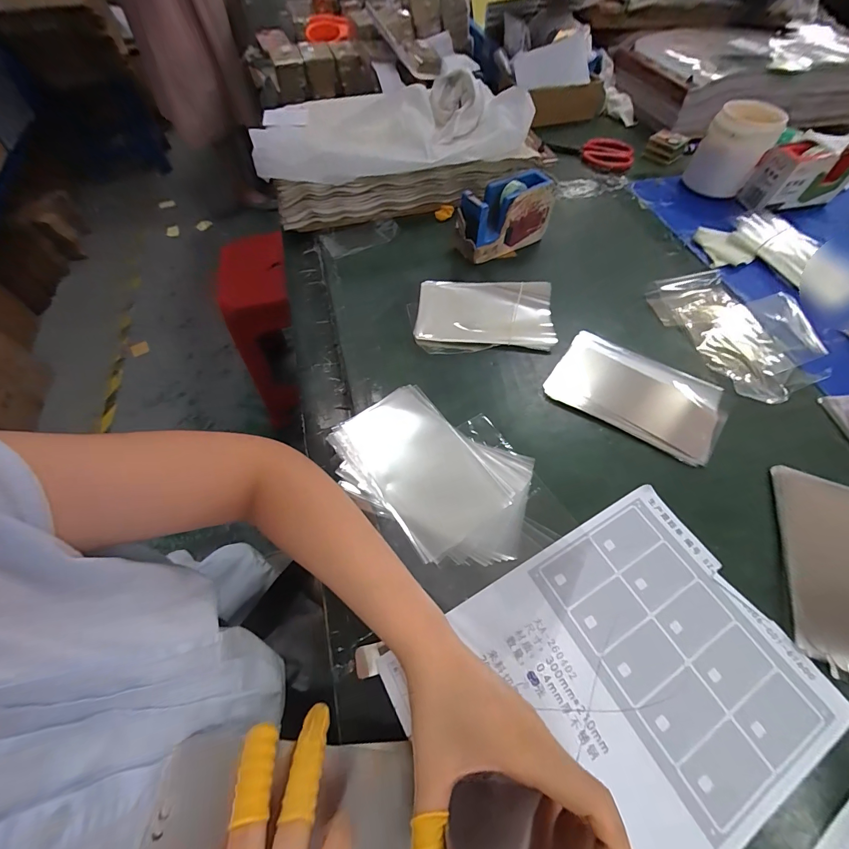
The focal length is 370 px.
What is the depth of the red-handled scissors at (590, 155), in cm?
70.0
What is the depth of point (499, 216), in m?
0.50
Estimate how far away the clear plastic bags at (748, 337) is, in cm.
46.8
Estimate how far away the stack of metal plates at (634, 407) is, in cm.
41.0
